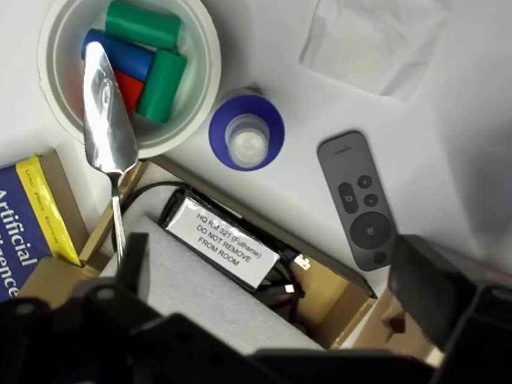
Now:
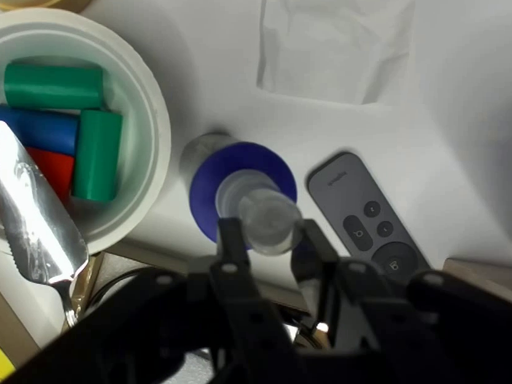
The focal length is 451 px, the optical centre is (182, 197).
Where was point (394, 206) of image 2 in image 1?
[383, 184]
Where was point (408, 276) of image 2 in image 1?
[380, 243]
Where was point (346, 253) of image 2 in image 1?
[334, 210]
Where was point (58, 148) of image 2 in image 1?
[134, 74]
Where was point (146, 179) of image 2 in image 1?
[192, 113]
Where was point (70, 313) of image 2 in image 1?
[115, 198]
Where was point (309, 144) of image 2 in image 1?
[328, 118]
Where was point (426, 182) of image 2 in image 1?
[416, 171]
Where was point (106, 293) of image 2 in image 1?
[143, 193]
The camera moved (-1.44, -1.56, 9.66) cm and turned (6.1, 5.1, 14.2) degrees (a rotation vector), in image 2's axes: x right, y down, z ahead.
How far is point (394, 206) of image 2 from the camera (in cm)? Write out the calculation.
Same point in image 1: (383, 184)
Lens distortion: small
With the camera's turn undone = (383, 184) rotated by (-6.1, -5.1, -14.2) degrees = (333, 189)
Disparity in x = 333 − 394 = -61 px
Pixels from centre = 333 − 182 = 151 px
Depth = (focal length × move right − pixels from centre × move ahead) ÷ disparity = (451 × (-1.44) − 151 × 9.66) ÷ (-61) = (-649.44 − 1458.66) ÷ (-61) = -2108.1 ÷ (-61) = 34.6 cm
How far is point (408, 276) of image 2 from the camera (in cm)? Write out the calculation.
Same point in image 1: (380, 243)
Lens distortion: small
With the camera's turn undone = (380, 243) rotated by (-6.1, -5.1, -14.2) degrees = (347, 245)
Disparity in x = 347 − 408 = -61 px
Pixels from centre = 347 − 182 = 165 px
Depth = (focal length × move right − pixels from centre × move ahead) ÷ disparity = (451 × (-1.44) − 165 × 9.66) ÷ (-61) = (-649.44 − 1593.9) ÷ (-61) = -2243.34 ÷ (-61) = 36.8 cm
